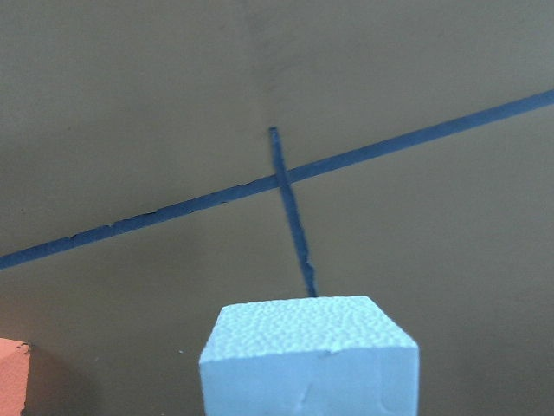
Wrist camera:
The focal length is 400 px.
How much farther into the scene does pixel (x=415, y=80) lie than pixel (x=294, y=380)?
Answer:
18.6cm.
